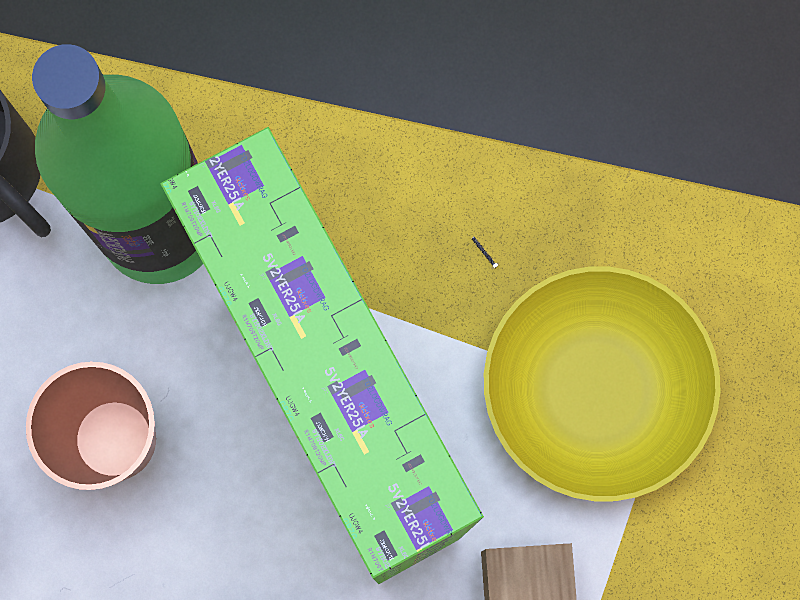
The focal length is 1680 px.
The distance from the camera to pixel (x=511, y=93) comes out to 203 cm.
The distance from the camera to the cup at (x=91, y=426) comes out to 102 cm.
The distance from the camera to the box at (x=323, y=355) comes out to 74 cm.
The distance from the camera to the mug at (x=18, y=170) comes out to 100 cm.
The distance from the camera to the bottle at (x=114, y=163) comes out to 82 cm.
